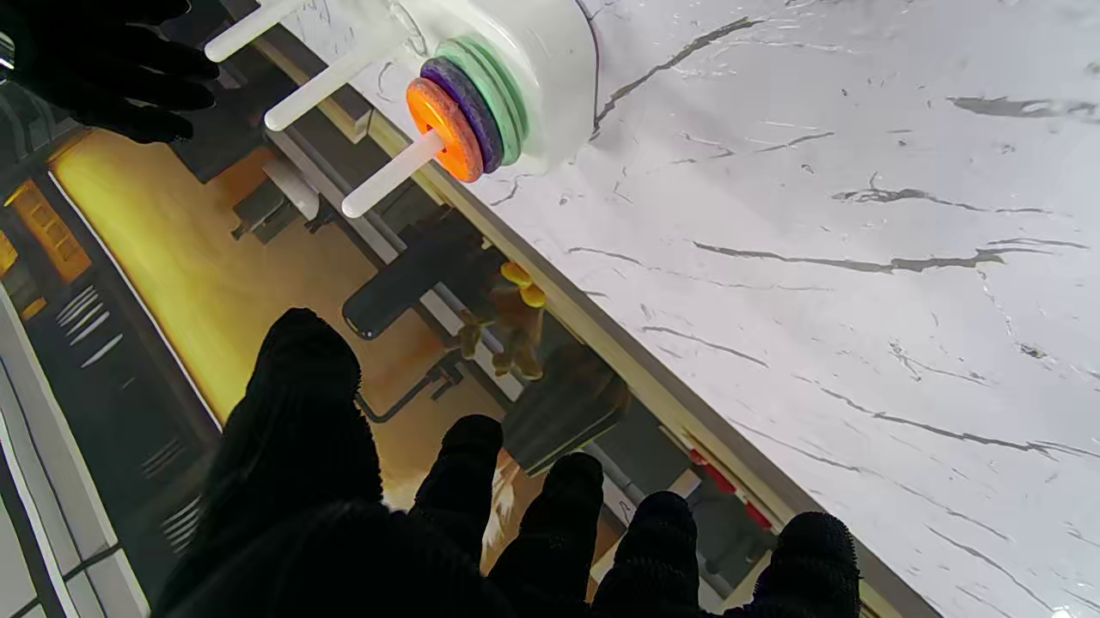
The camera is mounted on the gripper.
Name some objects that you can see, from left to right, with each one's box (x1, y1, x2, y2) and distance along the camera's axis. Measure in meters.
white peg stand: [205, 0, 596, 216]; 0.182 m
orange ring: [406, 77, 483, 183]; 0.199 m
purple ring: [420, 58, 504, 173]; 0.194 m
mint green ring: [435, 39, 522, 167]; 0.193 m
yellow object: [500, 262, 533, 288]; 0.743 m
yellow object: [520, 285, 547, 308]; 0.726 m

